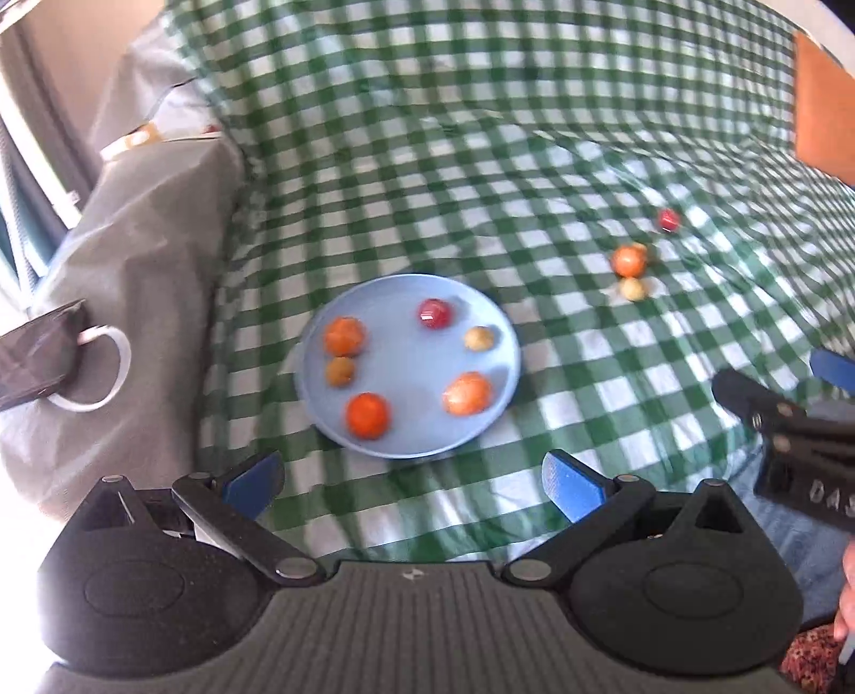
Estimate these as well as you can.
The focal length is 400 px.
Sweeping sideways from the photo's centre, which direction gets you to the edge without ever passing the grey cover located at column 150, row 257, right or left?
right
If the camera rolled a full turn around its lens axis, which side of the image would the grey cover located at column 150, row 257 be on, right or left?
left
